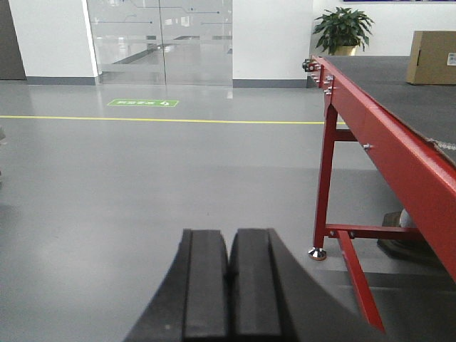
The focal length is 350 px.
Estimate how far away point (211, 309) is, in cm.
8.5
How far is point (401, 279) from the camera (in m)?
1.410
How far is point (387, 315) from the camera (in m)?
1.253
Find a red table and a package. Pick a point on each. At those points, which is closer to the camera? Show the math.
Red table: at (385, 135), depth ≈ 75.2 cm
Package: at (430, 58), depth ≈ 105.0 cm
Compare the depths: 75.2 < 105.0
Closer: red table
